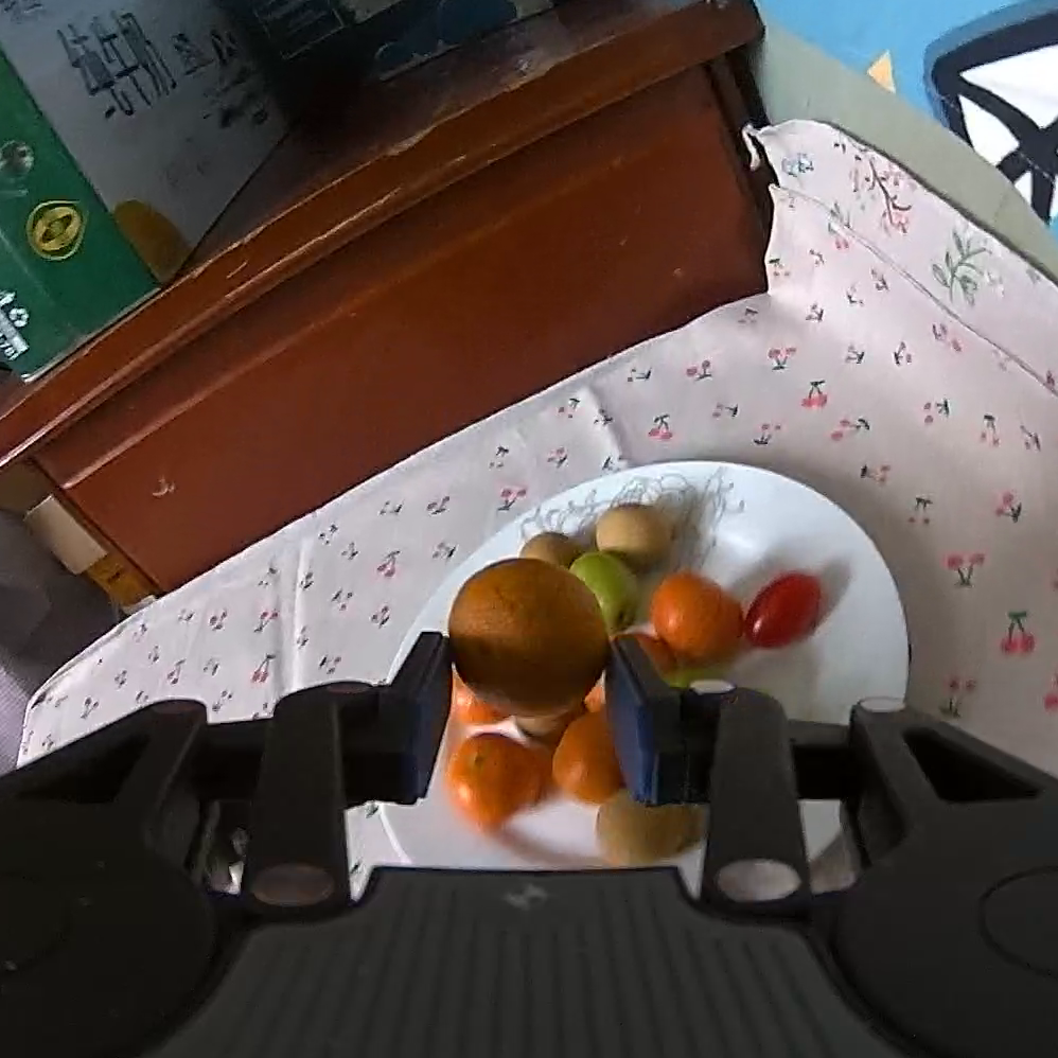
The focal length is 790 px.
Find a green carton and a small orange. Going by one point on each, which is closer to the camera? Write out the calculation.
Green carton: pixel (66, 115), depth ~ 30.7 cm
Small orange: pixel (695, 617), depth ~ 26.0 cm
Comparison: 26.0 < 30.7
Answer: small orange
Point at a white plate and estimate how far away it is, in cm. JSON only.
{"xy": [748, 526], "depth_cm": 30.4}
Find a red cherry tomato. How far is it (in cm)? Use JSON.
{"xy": [785, 613], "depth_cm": 25.7}
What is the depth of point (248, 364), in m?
0.396
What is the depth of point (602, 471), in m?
0.381
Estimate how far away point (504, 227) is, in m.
0.379
